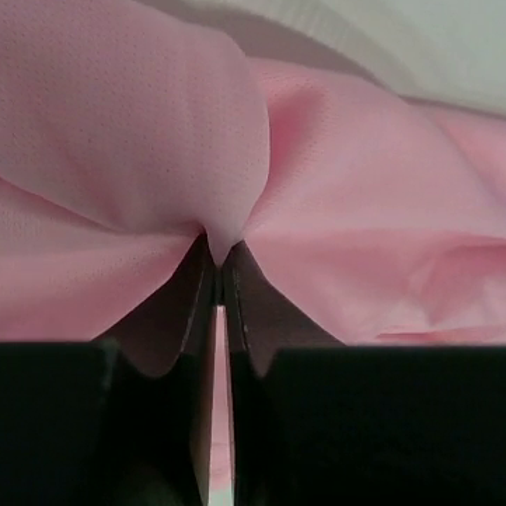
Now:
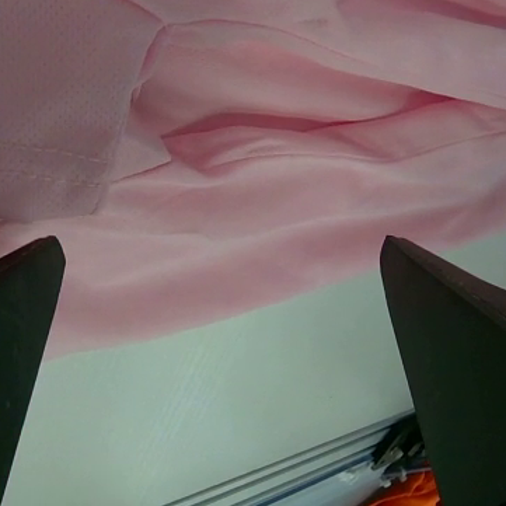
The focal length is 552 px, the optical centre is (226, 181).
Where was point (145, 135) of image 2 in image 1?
hidden
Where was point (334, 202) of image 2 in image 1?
hidden
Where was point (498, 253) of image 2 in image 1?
out of view
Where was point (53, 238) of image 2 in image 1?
on the gripper
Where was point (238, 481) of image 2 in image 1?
out of view
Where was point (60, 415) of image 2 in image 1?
out of view
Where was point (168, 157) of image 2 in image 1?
hidden
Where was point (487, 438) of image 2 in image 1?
on the gripper
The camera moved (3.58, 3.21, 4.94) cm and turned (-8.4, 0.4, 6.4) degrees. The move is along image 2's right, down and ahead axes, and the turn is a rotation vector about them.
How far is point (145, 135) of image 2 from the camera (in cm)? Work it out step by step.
In image 1: hidden, so can't triangulate
Estimated depth ≈ 16.2 cm
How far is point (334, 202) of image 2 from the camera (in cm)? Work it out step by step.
In image 1: hidden, so can't triangulate
Estimated depth ≈ 23.4 cm
